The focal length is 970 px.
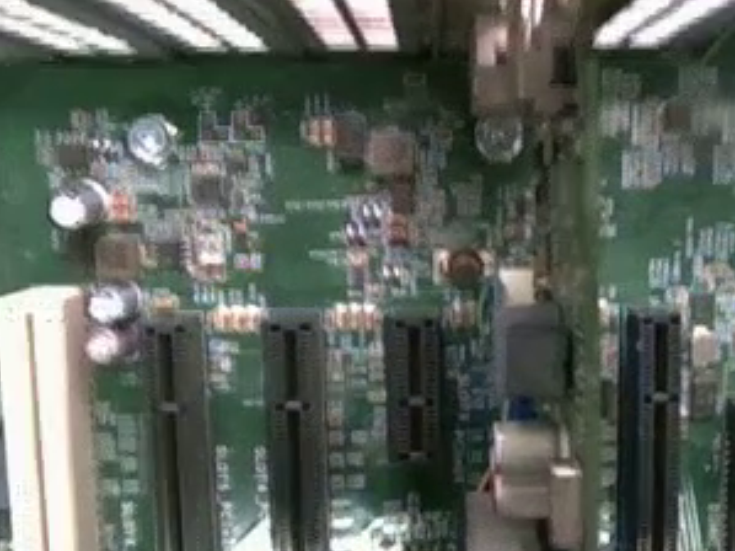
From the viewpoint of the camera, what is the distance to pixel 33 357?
16.3cm

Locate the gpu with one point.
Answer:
(519, 507)

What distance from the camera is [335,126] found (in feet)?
0.55

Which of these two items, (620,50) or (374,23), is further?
(620,50)

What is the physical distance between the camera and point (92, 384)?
0.17m

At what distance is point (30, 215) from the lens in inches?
6.80

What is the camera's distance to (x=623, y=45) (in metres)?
0.15

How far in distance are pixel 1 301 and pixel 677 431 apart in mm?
113

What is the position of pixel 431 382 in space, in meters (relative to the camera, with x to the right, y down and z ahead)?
(0.011, 0.018, 0.165)

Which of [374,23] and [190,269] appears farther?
[190,269]

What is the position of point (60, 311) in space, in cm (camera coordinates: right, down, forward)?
(-4.9, 0.6, 16.1)

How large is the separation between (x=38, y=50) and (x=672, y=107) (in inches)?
4.08

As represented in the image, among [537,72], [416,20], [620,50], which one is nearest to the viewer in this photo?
[537,72]

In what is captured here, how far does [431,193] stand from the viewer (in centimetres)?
16.8

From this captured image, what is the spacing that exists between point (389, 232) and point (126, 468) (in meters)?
0.06

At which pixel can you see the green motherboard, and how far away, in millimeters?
[279,183], 169 millimeters

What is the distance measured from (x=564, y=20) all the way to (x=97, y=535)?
0.404 feet

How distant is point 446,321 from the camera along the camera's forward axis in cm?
16.9

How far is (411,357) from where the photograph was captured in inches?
6.45
